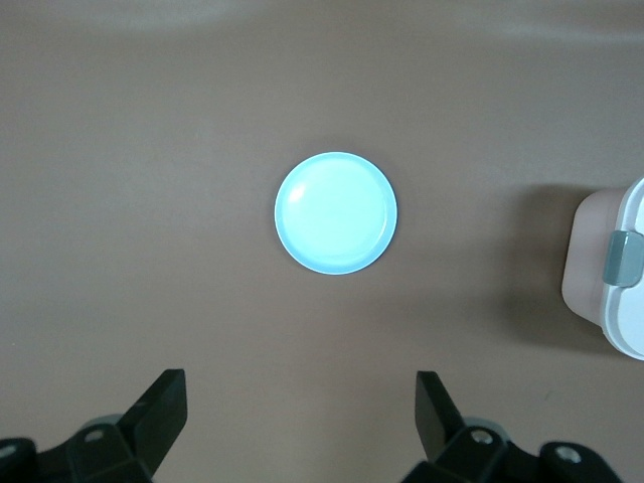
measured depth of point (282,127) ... 60.0 cm
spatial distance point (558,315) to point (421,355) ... 22.8 cm
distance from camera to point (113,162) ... 61.0 cm
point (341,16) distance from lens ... 58.4 cm
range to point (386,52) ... 58.7 cm
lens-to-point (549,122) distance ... 59.1 cm
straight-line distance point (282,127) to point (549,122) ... 40.9 cm
